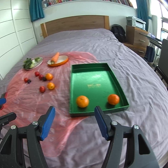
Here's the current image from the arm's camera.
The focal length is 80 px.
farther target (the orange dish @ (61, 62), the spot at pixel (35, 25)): spot at pixel (35, 25)
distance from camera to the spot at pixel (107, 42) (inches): 37.8
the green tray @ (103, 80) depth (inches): 15.7
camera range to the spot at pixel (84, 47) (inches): 31.3
